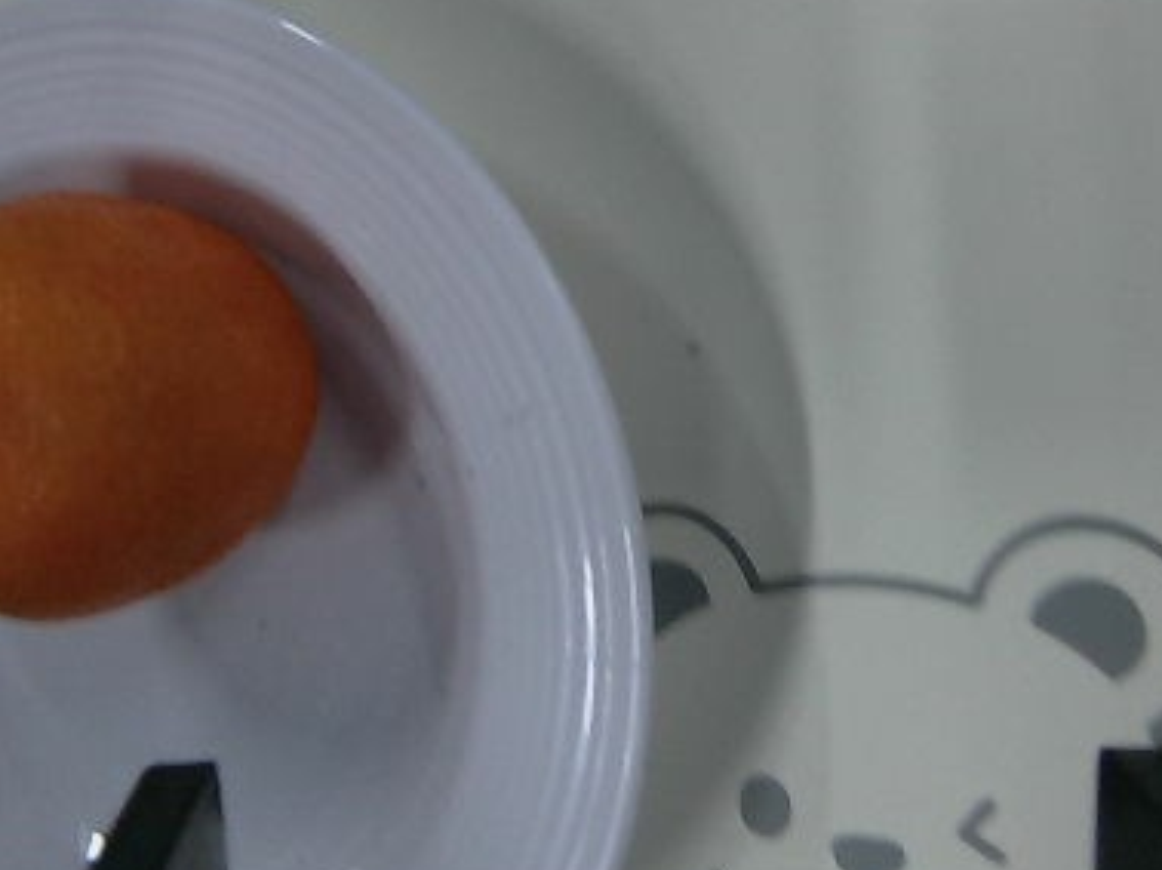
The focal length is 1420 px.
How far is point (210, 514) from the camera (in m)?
0.235
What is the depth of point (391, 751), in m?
0.262
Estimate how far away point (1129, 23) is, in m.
0.215
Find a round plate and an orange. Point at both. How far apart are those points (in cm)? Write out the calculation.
Round plate: at (404, 674), depth ~ 26.1 cm
Orange: at (84, 379), depth ~ 21.8 cm
Gap in the image plane ~ 7.3 cm
Depth gap = 26.1 - 21.8 = 4.3 cm
Distance = sqrt(gap in the image plane**2 + depth gap**2) = sqrt(7.3**2 + 4.3**2) = 8.5 cm
